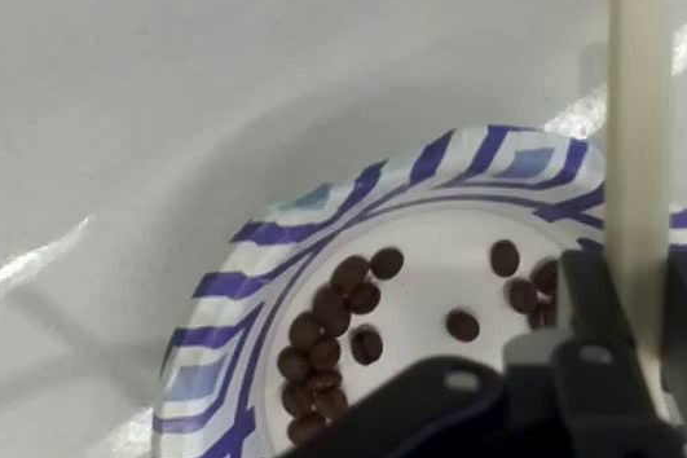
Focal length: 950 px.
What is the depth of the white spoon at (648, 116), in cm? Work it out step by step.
Physical size ≈ 1.1 cm
Opposite edges: (607, 115), (671, 117)
Size in the image = √((671 - 607)² + (117 - 115)²) = 64 px
Depth = focal length · physical size / size in the image = 950 · 1.1 / 64 = 16.3 cm
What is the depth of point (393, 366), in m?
0.249
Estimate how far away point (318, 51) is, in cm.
23.0
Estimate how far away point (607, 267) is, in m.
0.160
